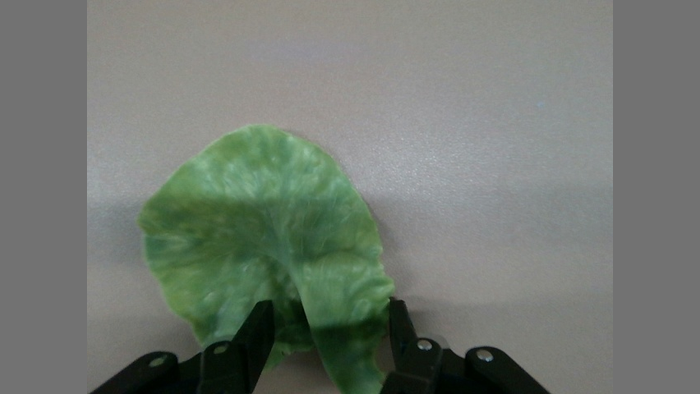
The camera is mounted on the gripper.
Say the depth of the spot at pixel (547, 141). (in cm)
16

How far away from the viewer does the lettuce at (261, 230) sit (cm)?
15

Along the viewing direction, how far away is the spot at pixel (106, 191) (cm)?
15

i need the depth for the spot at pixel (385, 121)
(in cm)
16

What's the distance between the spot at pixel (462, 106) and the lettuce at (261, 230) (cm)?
11

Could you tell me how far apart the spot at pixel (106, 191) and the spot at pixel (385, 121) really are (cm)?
14

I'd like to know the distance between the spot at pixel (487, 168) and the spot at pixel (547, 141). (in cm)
3

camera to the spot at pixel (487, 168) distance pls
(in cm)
16

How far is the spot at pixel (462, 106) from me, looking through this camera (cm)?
16

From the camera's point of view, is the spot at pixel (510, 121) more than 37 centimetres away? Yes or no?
No.

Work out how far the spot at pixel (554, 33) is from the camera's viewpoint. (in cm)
16

